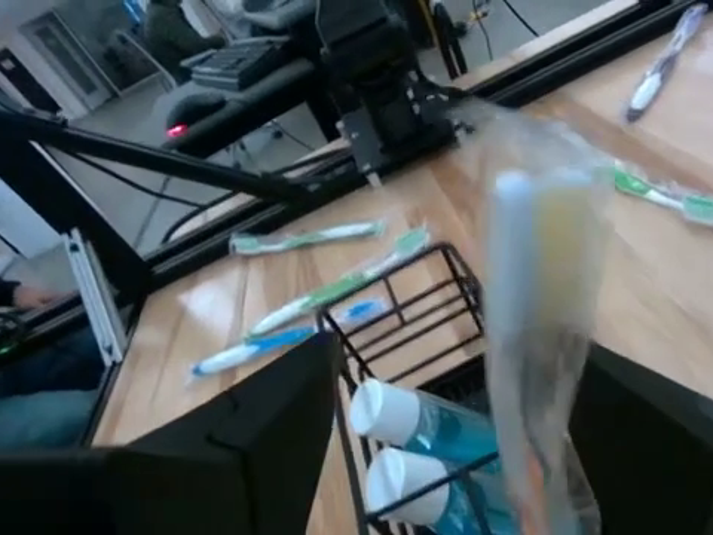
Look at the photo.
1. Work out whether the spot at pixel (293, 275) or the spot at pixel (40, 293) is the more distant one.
the spot at pixel (40, 293)
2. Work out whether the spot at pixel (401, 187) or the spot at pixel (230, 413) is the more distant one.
the spot at pixel (401, 187)
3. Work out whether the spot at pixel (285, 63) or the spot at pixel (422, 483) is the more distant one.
the spot at pixel (285, 63)
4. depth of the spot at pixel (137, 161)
approx. 20.2 inches
